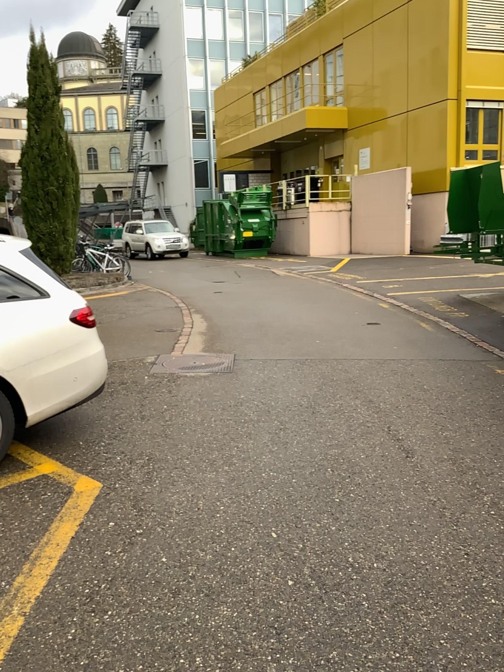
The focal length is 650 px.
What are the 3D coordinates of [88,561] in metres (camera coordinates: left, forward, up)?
(0.74, 2.89, -1.02)

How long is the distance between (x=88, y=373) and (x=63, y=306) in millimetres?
491

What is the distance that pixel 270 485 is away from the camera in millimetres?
3696

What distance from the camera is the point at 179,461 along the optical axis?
4034mm

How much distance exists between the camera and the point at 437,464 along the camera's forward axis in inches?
156

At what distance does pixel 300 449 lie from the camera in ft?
13.9

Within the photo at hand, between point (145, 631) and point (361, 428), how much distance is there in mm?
2535

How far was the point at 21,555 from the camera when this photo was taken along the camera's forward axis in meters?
2.93

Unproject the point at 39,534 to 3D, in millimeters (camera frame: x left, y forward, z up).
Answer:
(1036, 3128, -968)

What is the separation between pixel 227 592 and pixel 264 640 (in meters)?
0.34

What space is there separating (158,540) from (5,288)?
202 cm

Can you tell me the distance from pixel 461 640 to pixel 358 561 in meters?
0.61

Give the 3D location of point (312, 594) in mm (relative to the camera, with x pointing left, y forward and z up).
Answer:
(-249, 2646, -1062)

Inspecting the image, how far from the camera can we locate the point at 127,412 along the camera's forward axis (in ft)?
15.9

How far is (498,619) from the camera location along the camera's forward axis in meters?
2.49

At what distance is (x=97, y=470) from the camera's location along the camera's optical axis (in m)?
3.91

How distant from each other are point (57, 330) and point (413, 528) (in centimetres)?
242

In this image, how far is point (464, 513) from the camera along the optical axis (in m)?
3.35
